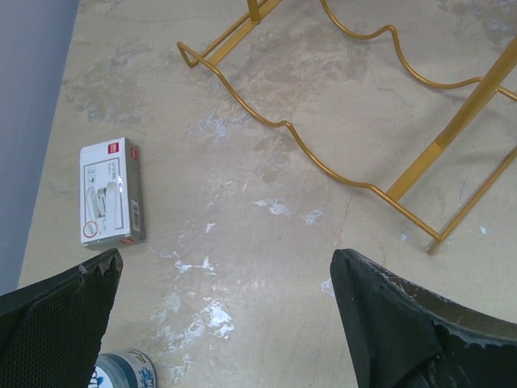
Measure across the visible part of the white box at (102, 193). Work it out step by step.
True span ≈ 6.2 cm
Edge pixels: (79, 195), (141, 192)
Span in the image = √((141 - 79)² + (195 - 192)²) = 62 px
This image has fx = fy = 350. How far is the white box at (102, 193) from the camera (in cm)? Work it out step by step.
Distance = focal length · true span / span in the image = 350 · 6.2 / 62 = 35.0 cm
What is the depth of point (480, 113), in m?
0.353
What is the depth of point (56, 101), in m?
0.461
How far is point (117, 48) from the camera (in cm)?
45.9
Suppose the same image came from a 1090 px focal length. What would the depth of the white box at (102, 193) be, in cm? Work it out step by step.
Distance = focal length · true span / span in the image = 1090 · 6.2 / 62 = 109.0 cm
